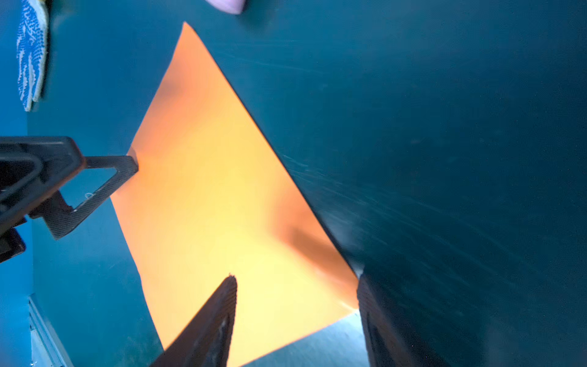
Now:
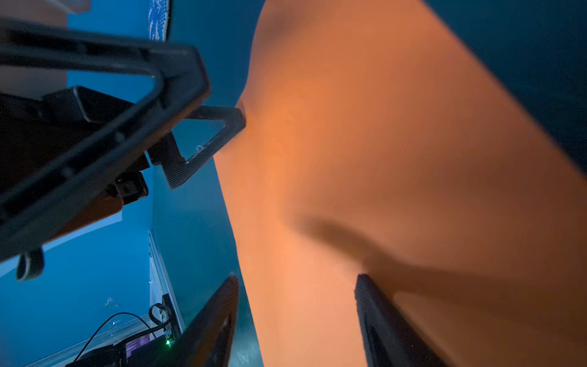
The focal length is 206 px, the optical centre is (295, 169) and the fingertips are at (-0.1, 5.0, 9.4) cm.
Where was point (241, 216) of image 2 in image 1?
[143, 248]
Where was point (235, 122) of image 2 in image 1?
[127, 168]
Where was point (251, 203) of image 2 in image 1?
[150, 237]
